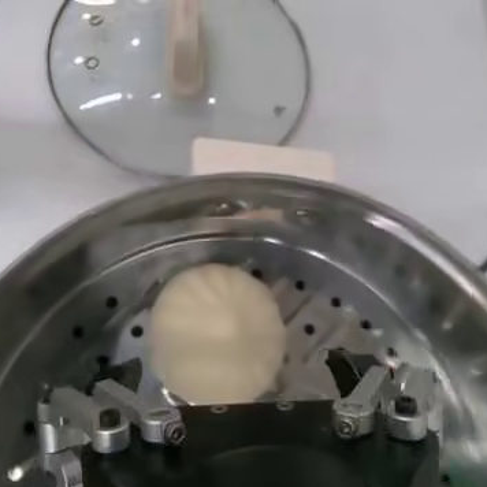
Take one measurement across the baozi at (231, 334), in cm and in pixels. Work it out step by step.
Physical size ≈ 7.0 cm
Endpoints: (149, 331), (285, 336)
Size in the image = √((285 - 149)² + (336 - 331)²) = 136 px
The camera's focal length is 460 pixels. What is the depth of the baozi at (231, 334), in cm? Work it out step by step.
Depth = focal length · physical size / size in the image = 460 · 7.0 / 136 = 23.7 cm
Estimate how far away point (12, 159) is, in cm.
42.7
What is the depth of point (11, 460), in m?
0.240
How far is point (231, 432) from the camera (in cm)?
15.1
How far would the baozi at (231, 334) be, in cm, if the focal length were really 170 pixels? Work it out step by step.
Depth = focal length · physical size / size in the image = 170 · 7.0 / 136 = 8.8 cm
